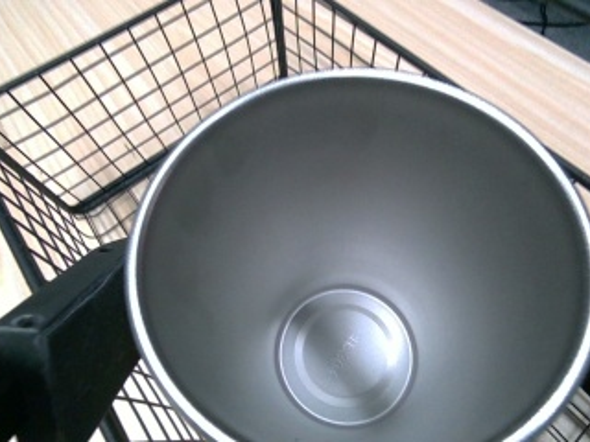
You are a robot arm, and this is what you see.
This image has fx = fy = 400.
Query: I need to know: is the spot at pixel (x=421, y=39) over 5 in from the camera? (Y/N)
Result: Y
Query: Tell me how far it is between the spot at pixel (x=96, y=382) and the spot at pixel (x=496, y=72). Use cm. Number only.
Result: 26.9
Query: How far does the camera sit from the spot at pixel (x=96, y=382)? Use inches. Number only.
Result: 2.7
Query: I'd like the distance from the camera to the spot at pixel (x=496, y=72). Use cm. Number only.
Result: 24.7
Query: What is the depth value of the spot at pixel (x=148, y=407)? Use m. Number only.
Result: 0.168
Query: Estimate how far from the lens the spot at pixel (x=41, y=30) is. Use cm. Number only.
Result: 29.2
